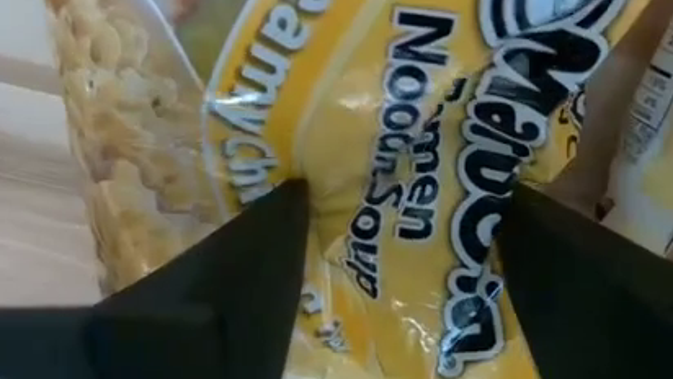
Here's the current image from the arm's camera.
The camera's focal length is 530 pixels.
From the hand camera, give the yellow packet at pixel (363, 62)'s vertical offset from the gripper centerline.
=> 33 millimetres up
My fingers vs the yellow packet at pixel (363, 62): how far apart, left to right?
=> 9 millimetres left
Depth to the yellow packet at pixel (363, 62), please.
=> Approx. 85 millimetres
